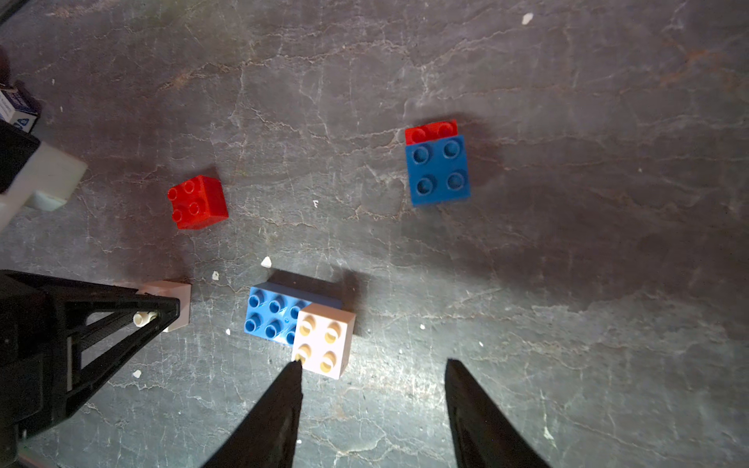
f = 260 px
which direction should the robot hand go, and how much, to face the blue square brick at (435, 160) straight on
right: 0.034 m, up: 0.055 m
How far left or right should I steer the arm to line up with the white lego brick at (321, 348)?
left: 0.030 m
How much approach distance remains between the fingertips and the white lego brick at (321, 348)?
~0.047 m
